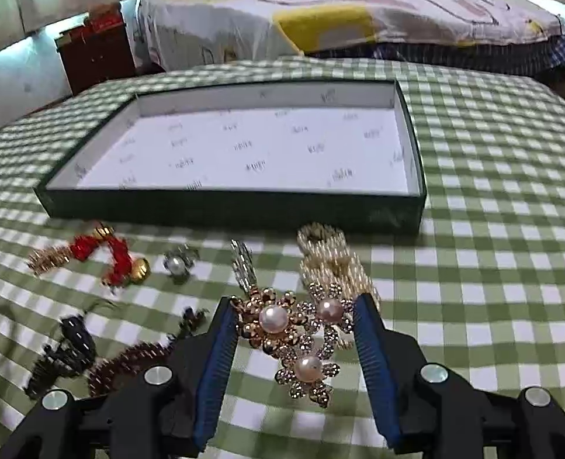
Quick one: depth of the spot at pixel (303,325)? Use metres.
0.124 metres
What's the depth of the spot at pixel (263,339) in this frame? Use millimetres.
121 millimetres
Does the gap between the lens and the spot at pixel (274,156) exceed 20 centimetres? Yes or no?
yes
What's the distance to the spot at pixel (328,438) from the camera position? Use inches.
5.7 inches
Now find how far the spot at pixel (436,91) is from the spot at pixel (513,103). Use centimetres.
11.0 centimetres
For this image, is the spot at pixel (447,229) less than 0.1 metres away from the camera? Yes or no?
no
